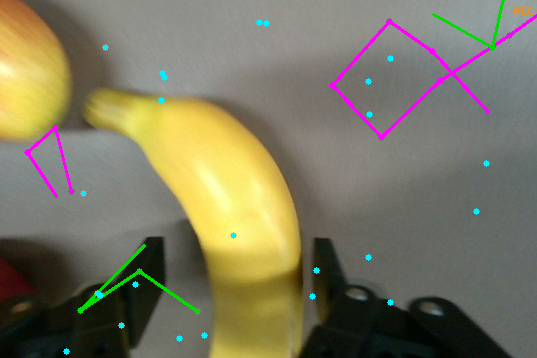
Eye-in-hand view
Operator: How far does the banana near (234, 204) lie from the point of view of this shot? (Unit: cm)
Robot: Depth: 13.5 centimeters.
